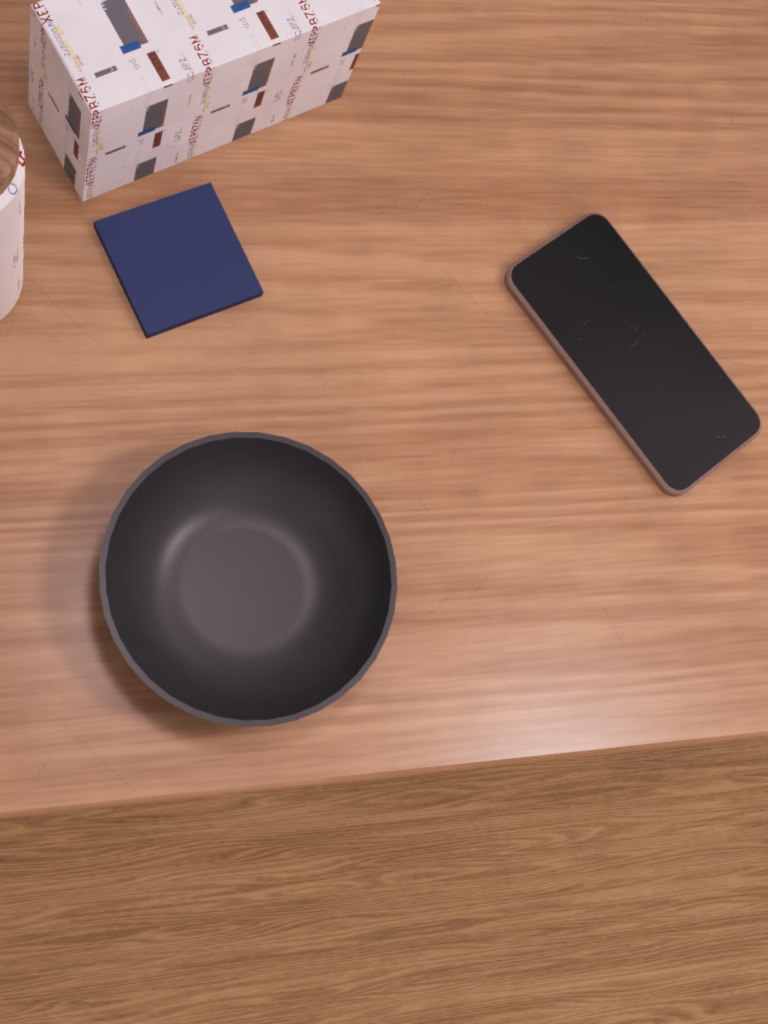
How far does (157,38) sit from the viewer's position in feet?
2.230

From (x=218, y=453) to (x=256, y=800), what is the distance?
70.5 centimetres

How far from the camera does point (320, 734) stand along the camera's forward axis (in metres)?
0.714

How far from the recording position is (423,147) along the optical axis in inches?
31.81

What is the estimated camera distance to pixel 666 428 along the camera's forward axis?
79.4 cm

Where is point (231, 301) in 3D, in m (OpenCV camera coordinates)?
(-0.080, -0.110, 0.751)

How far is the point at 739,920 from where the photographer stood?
4.704 feet

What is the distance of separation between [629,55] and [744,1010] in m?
0.968

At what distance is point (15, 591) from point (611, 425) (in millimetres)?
332

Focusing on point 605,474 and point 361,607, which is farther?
point 605,474

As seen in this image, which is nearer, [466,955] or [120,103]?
[120,103]

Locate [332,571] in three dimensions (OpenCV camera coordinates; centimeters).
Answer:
(-2.6, 3.0, 72.7)

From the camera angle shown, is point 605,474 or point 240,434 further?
point 605,474

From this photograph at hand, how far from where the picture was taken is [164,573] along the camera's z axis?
2.328ft

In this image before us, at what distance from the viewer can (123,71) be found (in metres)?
0.671

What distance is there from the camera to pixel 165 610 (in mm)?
705

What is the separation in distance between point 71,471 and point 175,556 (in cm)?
6.7

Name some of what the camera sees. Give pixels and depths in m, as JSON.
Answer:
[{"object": "box", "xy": [180, 76], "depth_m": 0.678}, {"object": "tile", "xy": [178, 259], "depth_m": 0.749}]
